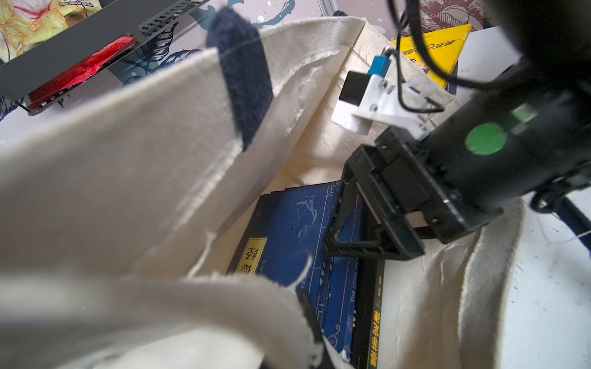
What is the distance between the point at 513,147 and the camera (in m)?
0.099

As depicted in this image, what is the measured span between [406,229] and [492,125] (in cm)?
6.5

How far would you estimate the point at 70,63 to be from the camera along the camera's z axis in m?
0.315

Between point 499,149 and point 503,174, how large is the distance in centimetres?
1.3

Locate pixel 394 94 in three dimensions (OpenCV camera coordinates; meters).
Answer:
(0.080, -0.064, 0.165)

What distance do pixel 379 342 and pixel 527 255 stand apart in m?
0.154

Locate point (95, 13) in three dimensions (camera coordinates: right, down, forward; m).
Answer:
(-0.301, -0.237, 0.312)

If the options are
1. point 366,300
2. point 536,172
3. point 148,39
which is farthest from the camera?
point 148,39

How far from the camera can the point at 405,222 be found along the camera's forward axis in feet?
0.414

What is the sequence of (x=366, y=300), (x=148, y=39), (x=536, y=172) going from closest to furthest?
(x=536, y=172)
(x=366, y=300)
(x=148, y=39)

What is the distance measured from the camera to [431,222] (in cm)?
10.7

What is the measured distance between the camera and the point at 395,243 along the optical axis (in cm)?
11.9

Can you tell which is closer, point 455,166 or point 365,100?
point 455,166

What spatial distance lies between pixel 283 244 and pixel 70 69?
1.356ft

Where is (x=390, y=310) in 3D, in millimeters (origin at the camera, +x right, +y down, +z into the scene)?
(92, 116, 197)

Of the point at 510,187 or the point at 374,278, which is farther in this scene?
the point at 374,278

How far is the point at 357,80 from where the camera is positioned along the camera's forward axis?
0.163m

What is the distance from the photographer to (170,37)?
0.517 metres

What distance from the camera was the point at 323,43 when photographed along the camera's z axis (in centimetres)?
16.4

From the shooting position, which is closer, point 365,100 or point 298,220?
point 365,100

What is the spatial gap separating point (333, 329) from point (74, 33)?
1.643ft

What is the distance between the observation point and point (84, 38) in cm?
31.4

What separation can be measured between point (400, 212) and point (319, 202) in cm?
13.9
